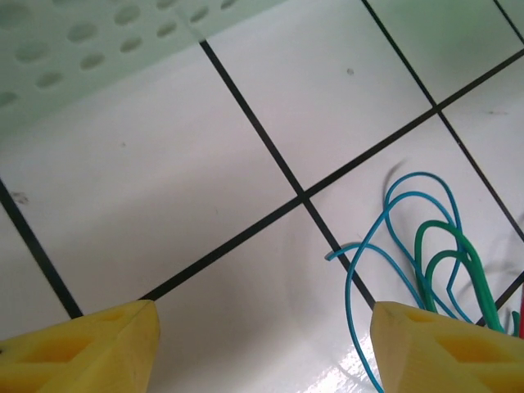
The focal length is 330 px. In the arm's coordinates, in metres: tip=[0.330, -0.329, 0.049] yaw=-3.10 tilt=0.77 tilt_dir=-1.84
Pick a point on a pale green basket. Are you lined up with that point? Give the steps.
Pale green basket: pixel (64, 48)
Spot straight below the gripper: (237, 308)
Gap right in the picture ~ -0.064 m
Gap up in the picture ~ 0.077 m
Picture right, in the arm's axes = (cos(yaw), sin(yaw)) = (cos(-3.10), sin(-3.10)) = (-0.999, -0.042)
Picture up, in the arm's axes = (-sin(yaw), cos(yaw)) = (0.042, -0.999)
Move = gap right * picture right + gap up * picture up = -0.064 * (-0.999, -0.042) + 0.077 * (0.042, -0.999) = (0.067, -0.074) m
New position = tip + move = (0.330, -0.329) + (0.067, -0.074) = (0.397, -0.403) m
Length of the move = sqrt(0.067**2 + (-0.074)**2) = 0.100 m
Lined up (within 0.02 m)? 0.100 >= 0.02, so no
